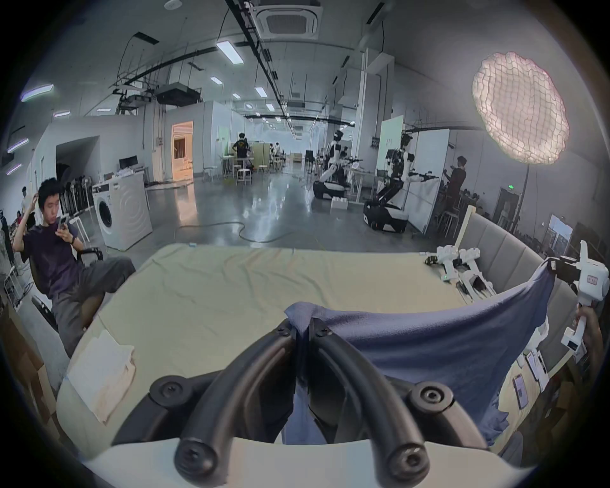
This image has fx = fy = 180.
- How far from the camera would you say the point at (245, 240) is? [m] Number only.
= 1.97
- the depth at the point at (325, 339)? [m] Number only.
= 0.08
- The point at (326, 351) — depth? [m] Number only.
= 0.07
- what is distance between the point at (326, 351) and the point at (402, 163)
[m] Number only.
= 2.77
- Camera-to-point at (379, 197) range? [m] Number only.
= 2.55
